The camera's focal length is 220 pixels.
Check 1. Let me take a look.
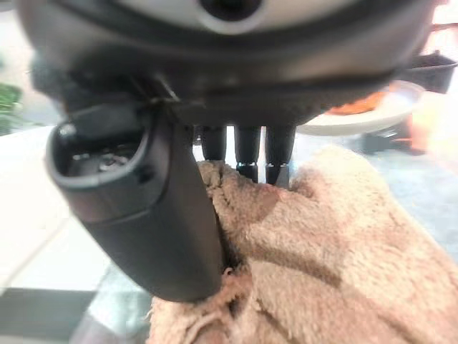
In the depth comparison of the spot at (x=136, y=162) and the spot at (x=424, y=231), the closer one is the spot at (x=136, y=162).
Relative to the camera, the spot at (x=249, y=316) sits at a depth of 2.8 inches.
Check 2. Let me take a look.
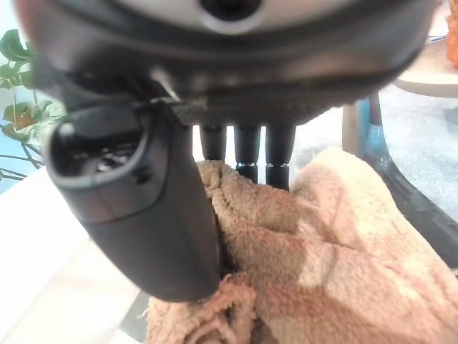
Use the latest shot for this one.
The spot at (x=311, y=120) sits 2.9 inches from the camera.
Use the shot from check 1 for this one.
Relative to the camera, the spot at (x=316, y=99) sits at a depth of 2.4 inches.
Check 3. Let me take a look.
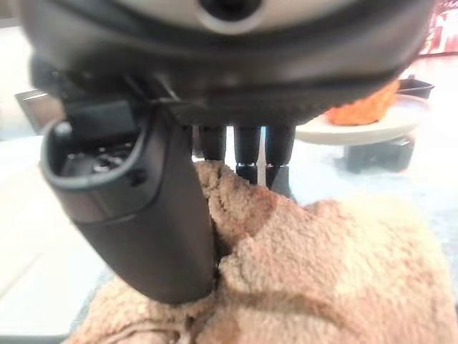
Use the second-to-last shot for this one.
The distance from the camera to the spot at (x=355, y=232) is 3.1 inches.
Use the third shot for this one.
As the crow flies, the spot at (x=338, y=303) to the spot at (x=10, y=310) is 8.6 inches.
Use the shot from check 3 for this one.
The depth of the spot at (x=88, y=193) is 1.8 inches.
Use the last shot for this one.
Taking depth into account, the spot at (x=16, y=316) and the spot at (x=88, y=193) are 7.4 inches apart.
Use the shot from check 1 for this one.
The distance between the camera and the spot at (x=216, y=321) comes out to 2.8 inches.
